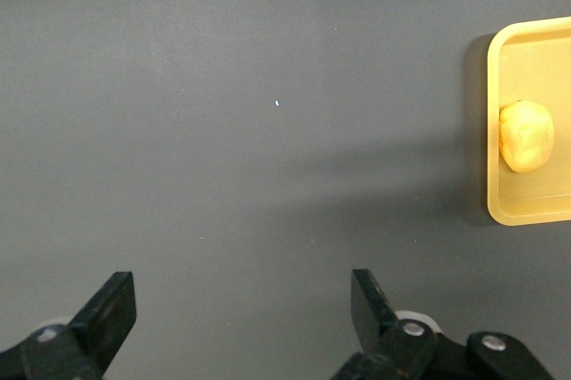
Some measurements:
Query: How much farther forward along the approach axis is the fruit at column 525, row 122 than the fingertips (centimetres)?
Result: 29.8
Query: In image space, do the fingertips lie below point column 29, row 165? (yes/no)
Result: Yes
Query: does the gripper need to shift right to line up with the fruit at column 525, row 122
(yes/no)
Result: Yes
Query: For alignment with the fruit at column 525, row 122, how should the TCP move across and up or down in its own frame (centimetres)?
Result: right: 32.8; up: 7.6
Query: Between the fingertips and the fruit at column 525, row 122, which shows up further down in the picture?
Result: The fingertips
